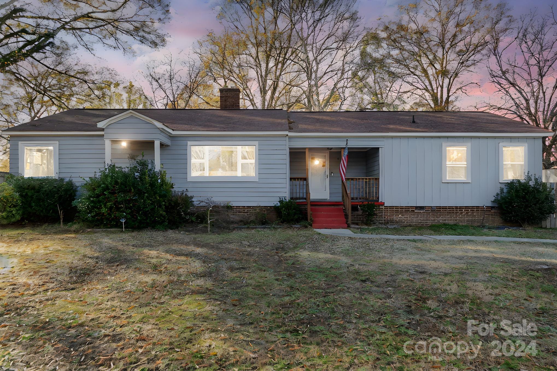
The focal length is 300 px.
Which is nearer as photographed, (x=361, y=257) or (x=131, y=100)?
(x=361, y=257)

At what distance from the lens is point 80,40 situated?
58.3 ft

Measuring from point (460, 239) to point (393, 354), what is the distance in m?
6.28

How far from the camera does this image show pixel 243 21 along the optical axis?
2062cm

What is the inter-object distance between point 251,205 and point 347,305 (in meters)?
7.07

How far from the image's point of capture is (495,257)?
5469mm

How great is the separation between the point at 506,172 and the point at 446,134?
2.63 meters

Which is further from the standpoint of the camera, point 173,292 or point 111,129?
point 111,129

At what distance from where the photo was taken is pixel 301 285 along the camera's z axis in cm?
402

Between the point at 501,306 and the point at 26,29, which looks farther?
the point at 26,29

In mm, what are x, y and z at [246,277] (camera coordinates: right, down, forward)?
(-470, 1353, 4355)

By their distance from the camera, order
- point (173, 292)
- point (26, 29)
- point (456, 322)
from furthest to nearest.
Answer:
1. point (26, 29)
2. point (173, 292)
3. point (456, 322)

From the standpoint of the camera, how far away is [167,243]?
6.52 m

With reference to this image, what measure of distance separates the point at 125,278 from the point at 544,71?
2501 centimetres

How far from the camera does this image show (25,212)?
346 inches

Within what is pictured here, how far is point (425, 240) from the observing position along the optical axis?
744cm

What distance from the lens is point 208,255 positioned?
5.45 metres

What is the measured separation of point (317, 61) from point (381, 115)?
32.6 feet

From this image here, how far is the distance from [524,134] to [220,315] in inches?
479

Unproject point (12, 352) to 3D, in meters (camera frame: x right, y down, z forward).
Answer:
(-2.13, 1.34, 2.37)

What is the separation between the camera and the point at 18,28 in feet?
53.9

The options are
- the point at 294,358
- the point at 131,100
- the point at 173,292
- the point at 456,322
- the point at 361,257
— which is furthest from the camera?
the point at 131,100

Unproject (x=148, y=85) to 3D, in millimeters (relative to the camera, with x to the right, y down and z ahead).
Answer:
(-9562, -7375, 21672)
